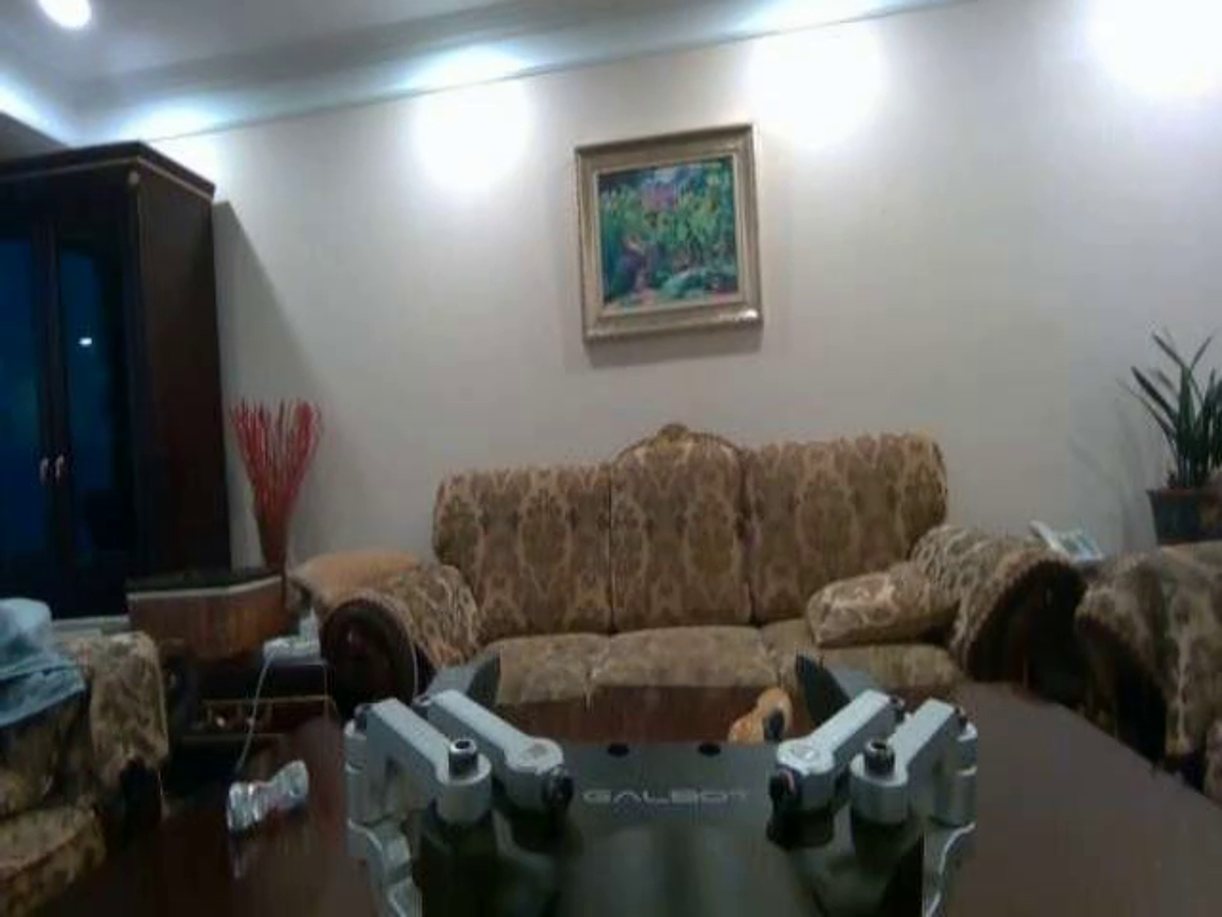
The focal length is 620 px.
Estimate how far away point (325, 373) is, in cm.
295.5
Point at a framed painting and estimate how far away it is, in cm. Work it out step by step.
Pixel: (663, 201)
Endpoints: (581, 236), (757, 229)
Apparent span = √((757 − 581)² + (236 − 229)²) = 176 px
Real span ≈ 77.8 cm
Depth = focal length × real span ÷ apparent span = 620 × 77.8 ÷ 176 = 274.1 cm
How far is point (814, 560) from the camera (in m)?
2.314
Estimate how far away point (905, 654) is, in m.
1.789
